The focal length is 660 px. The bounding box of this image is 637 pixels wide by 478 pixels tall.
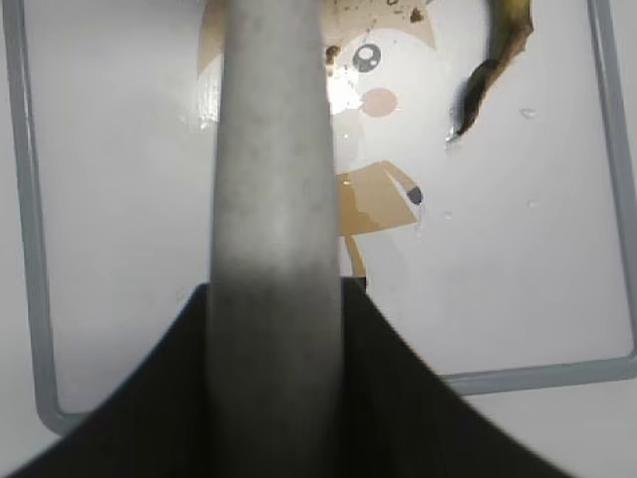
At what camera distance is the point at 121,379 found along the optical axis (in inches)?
9.47

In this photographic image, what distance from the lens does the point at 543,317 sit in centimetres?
24.3

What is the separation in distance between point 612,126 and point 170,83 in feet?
0.53

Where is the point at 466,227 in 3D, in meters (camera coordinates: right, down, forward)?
(0.053, -0.004, 0.242)

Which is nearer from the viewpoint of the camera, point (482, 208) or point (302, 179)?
point (302, 179)

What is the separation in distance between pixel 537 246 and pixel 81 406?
0.17 m

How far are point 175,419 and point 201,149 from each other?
174mm

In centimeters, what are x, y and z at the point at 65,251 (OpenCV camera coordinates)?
(-9.3, 0.5, 24.0)

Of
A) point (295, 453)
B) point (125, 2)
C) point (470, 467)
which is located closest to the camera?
point (470, 467)

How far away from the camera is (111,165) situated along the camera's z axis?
0.785ft

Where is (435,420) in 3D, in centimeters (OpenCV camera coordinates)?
(1.3, 2.0, 7.5)

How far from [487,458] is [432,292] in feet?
0.58

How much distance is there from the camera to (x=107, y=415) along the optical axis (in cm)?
7.6

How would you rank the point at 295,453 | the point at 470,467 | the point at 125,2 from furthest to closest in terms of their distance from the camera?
the point at 125,2
the point at 295,453
the point at 470,467

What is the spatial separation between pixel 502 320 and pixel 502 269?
18 mm

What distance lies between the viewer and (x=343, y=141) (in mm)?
240

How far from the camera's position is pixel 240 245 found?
91 mm

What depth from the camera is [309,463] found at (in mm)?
90

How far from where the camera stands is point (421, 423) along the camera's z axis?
0.244 ft

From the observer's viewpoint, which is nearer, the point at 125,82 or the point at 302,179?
the point at 302,179

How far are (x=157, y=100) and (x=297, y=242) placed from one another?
167 millimetres

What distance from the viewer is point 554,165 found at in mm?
242
